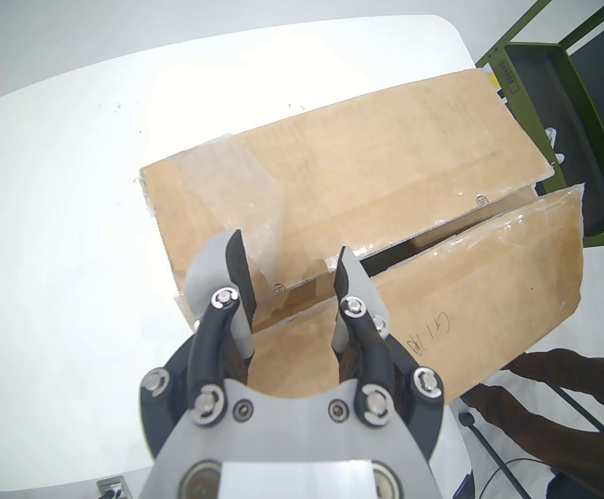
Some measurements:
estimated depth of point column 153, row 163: 15.9 cm.
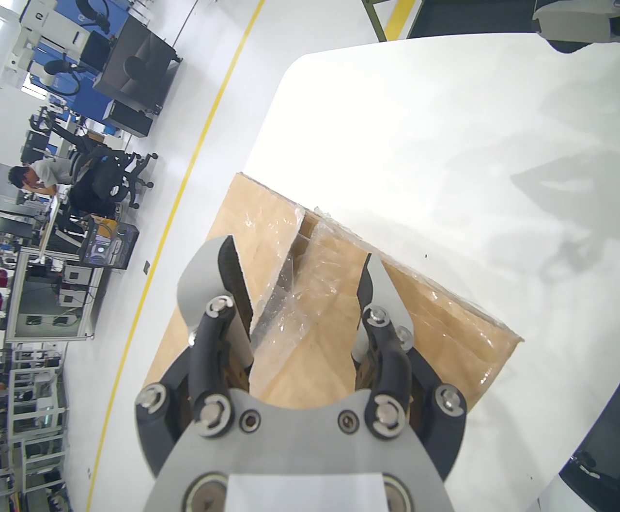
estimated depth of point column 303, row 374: 14.7 cm.
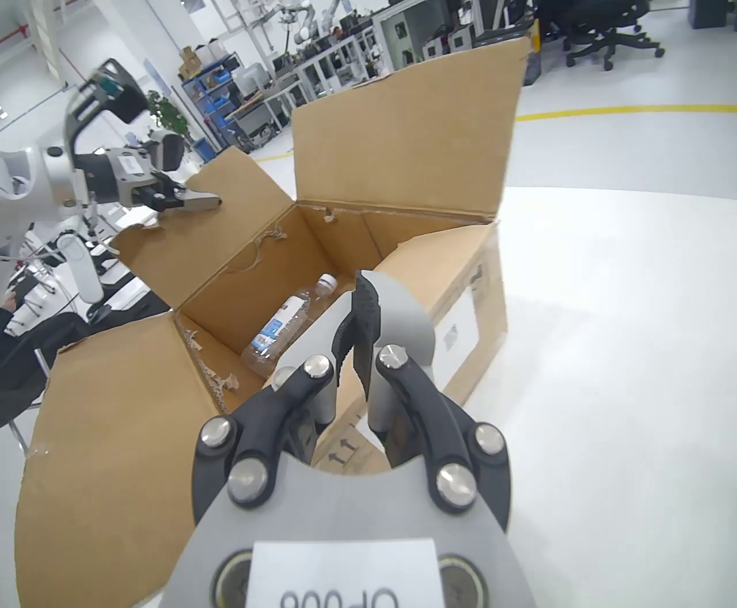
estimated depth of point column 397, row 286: 11.1 cm.
